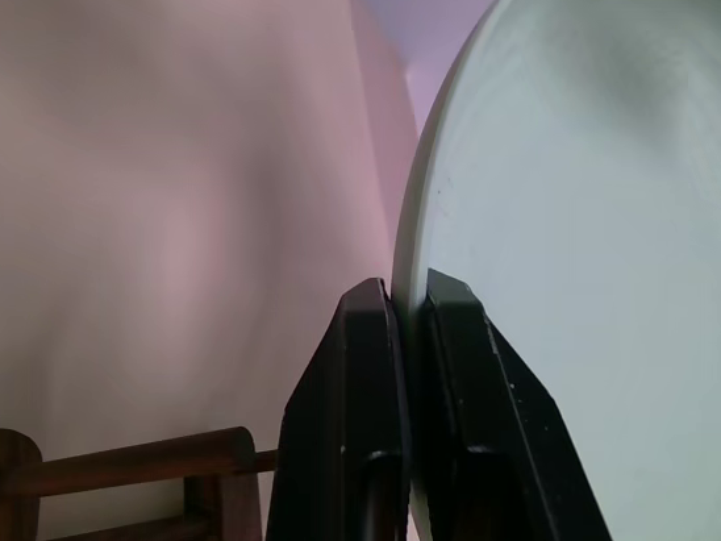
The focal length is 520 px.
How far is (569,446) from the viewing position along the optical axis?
0.210 ft

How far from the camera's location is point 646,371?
14.9cm

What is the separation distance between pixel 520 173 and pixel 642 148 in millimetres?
56

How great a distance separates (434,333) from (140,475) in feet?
0.324

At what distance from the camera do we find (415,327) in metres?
0.079

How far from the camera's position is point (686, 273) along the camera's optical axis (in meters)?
0.162

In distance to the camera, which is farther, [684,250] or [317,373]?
[684,250]

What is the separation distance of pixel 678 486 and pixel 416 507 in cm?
11.6

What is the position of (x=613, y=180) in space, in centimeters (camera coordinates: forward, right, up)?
(15.0, 7.2, 2.6)

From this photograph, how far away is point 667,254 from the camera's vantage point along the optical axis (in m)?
0.159

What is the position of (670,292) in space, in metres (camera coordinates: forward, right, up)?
(0.158, 0.093, -0.007)

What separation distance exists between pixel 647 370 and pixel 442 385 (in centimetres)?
11.0

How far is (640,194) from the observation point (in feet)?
0.511

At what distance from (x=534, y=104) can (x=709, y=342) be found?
0.099 m

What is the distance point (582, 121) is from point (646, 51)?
0.111 ft

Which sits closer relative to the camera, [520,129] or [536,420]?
[536,420]

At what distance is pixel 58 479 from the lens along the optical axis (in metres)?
0.131

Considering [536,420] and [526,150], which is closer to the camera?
[536,420]

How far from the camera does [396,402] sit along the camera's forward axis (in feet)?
0.207

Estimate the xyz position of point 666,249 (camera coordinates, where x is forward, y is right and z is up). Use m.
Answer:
(0.159, 0.093, 0.006)

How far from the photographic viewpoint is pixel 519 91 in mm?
125
